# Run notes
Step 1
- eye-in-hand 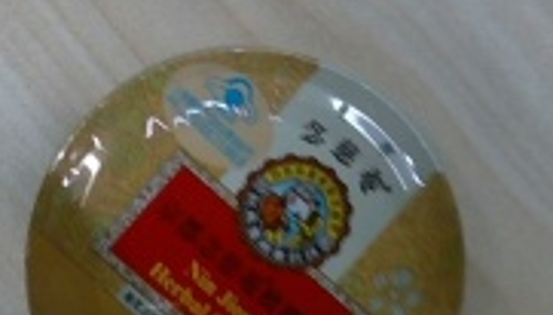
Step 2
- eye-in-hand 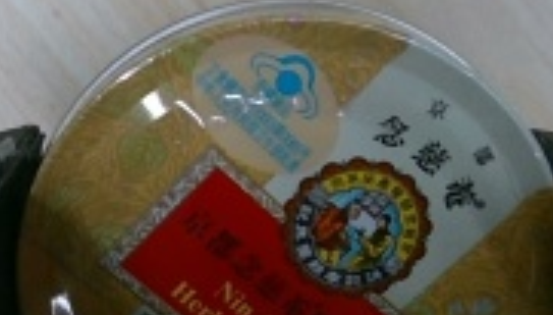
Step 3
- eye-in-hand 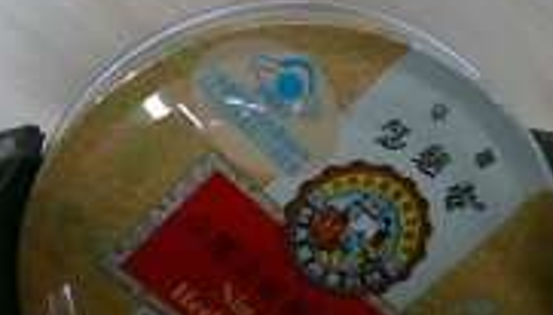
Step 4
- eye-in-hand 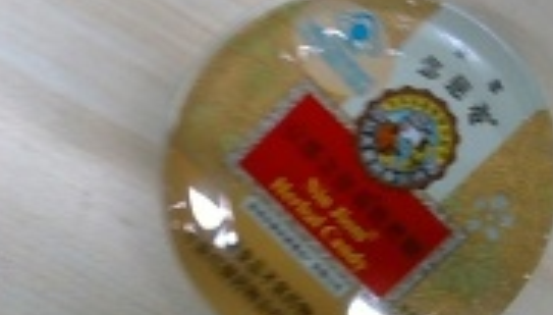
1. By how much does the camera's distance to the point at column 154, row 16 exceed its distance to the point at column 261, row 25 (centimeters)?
2.2 cm
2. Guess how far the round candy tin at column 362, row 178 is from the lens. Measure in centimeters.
12.1 cm
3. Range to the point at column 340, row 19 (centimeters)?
11.5 cm
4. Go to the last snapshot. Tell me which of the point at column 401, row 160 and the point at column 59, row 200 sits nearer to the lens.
The point at column 401, row 160
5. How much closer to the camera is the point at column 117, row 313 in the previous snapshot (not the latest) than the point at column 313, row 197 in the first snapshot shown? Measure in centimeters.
2.8 cm
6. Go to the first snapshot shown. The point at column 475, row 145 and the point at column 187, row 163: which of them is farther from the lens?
The point at column 475, row 145
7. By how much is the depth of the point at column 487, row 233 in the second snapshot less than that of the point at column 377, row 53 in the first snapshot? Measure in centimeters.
5.2 cm
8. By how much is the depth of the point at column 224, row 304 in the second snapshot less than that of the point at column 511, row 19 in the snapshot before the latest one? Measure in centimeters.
7.5 cm
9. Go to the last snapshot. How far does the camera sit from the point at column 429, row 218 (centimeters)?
12.3 cm
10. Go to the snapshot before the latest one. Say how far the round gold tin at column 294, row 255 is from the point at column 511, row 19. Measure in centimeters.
10.0 cm
